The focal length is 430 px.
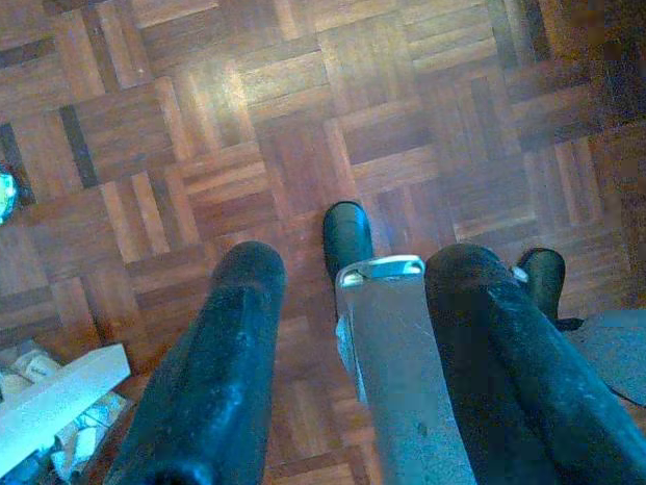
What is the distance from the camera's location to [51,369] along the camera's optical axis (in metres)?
0.644

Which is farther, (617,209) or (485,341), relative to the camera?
(617,209)

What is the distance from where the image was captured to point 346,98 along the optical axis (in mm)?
633

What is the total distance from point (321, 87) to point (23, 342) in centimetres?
62.2

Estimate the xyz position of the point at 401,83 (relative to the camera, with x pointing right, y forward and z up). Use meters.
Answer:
(0.117, 0.630, 0.238)

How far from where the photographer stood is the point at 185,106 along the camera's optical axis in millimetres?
642

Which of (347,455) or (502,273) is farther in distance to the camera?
(347,455)

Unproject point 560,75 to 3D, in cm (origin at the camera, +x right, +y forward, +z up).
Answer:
(35.3, 62.2, 24.9)

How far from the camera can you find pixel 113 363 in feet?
2.112

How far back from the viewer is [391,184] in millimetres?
640

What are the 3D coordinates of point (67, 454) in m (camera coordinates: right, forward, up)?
(-0.380, 0.623, -0.315)

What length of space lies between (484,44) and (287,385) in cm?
60.6

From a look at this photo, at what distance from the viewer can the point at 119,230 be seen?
0.662 m

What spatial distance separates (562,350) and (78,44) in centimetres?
77.7

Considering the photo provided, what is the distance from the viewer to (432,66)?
627 millimetres

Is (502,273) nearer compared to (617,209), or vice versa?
(502,273)

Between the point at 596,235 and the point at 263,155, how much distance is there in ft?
1.707

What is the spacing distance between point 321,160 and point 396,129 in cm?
12.2

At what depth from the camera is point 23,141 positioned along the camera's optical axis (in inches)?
25.86

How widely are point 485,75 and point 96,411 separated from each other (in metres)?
0.785

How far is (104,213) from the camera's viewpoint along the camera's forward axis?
2.167 ft
